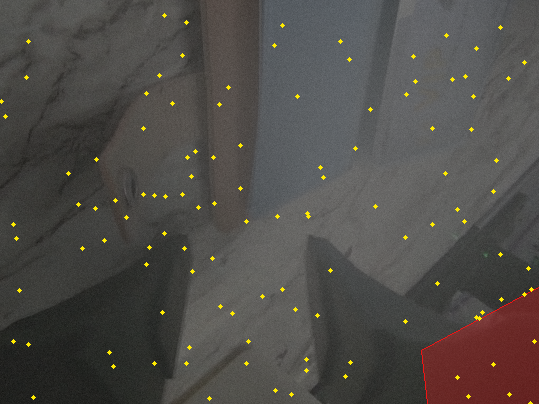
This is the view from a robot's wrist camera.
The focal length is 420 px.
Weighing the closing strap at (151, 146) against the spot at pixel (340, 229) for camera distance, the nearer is the closing strap at (151, 146).
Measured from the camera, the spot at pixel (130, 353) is 3.3 inches away.
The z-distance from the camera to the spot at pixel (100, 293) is 3.5 inches.
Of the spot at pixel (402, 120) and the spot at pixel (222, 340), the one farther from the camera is the spot at pixel (222, 340).
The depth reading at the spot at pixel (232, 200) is 5.7 inches.
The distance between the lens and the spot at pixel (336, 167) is 6.7 inches.
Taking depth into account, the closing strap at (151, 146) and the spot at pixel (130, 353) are 2.3 inches apart.
